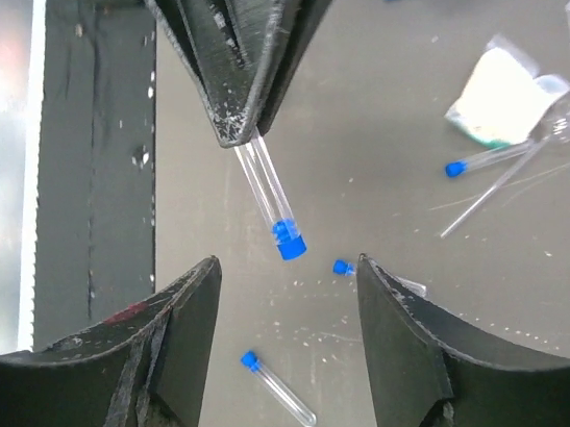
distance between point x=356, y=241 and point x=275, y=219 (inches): 8
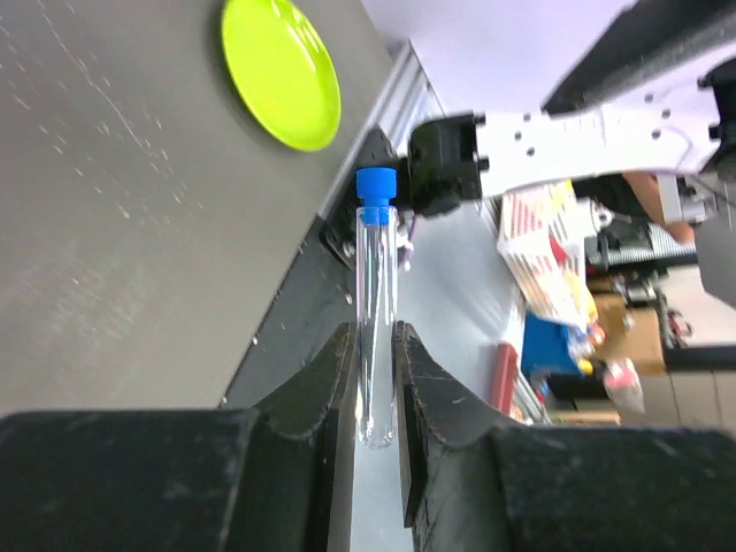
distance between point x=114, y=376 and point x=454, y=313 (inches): 20
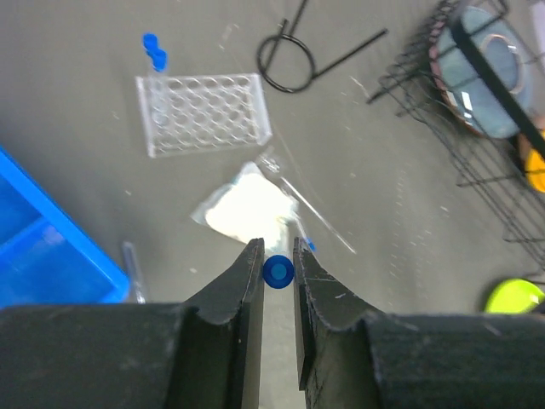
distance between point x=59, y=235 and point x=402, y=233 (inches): 16
